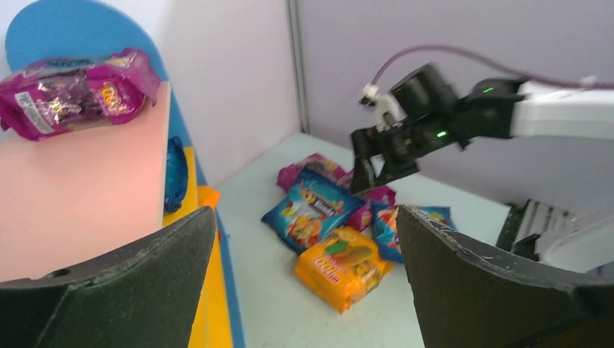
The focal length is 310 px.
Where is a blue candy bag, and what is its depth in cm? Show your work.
Location: (318, 206)
Edge pixels: (282, 240), (334, 185)
Apparent size = √((334 - 282)² + (240 - 185)²) = 76 px
Physical size ≈ 18.1 cm
Distance from the camera = focal length · physical size / apparent size = 310 · 18.1 / 76 = 73.8 cm
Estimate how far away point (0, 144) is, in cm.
37.8
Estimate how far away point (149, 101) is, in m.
0.44
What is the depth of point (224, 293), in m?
0.50
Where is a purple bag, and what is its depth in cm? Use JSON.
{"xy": [66, 94], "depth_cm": 36.4}
